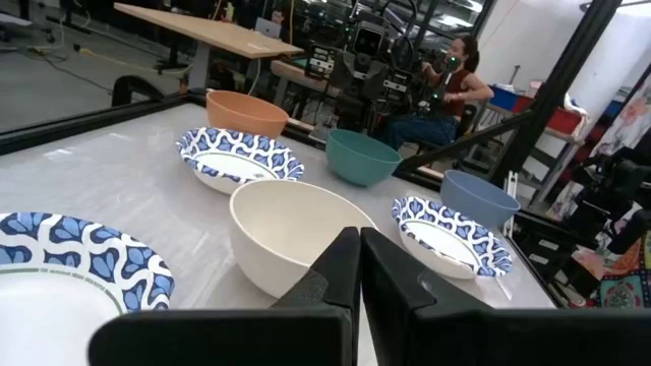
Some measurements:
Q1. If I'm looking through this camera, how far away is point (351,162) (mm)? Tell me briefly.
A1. In this image, the depth of point (351,162) is roughly 606 millimetres.

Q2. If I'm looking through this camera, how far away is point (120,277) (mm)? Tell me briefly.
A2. In this image, the depth of point (120,277) is roughly 259 millimetres.

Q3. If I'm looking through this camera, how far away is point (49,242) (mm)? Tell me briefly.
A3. In this image, the depth of point (49,242) is roughly 258 millimetres.

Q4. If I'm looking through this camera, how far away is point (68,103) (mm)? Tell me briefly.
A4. In this image, the depth of point (68,103) is roughly 2532 millimetres.

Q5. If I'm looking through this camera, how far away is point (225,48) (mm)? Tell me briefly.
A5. In this image, the depth of point (225,48) is roughly 1969 millimetres.

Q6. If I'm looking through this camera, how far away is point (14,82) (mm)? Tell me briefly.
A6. In this image, the depth of point (14,82) is roughly 2526 millimetres.

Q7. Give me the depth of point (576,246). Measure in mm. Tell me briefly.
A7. The camera sees point (576,246) at a depth of 838 millimetres.

